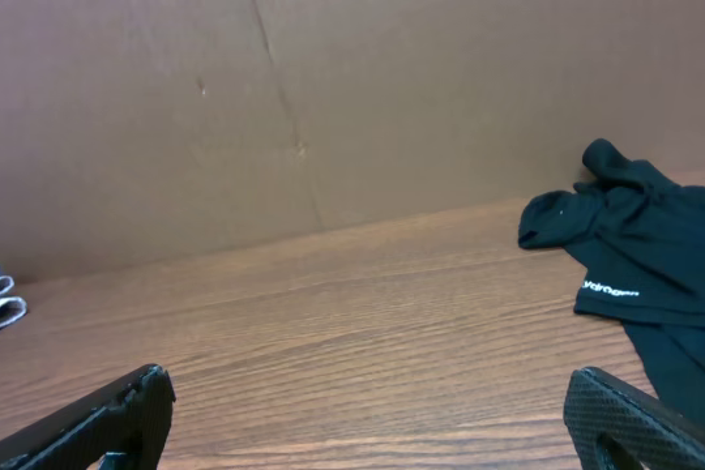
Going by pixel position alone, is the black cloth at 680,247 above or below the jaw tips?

above

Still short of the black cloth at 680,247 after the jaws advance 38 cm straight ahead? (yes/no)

no

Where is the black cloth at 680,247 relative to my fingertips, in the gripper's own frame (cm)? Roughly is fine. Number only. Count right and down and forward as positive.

28, 10, 27

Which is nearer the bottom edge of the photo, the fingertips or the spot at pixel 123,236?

the fingertips

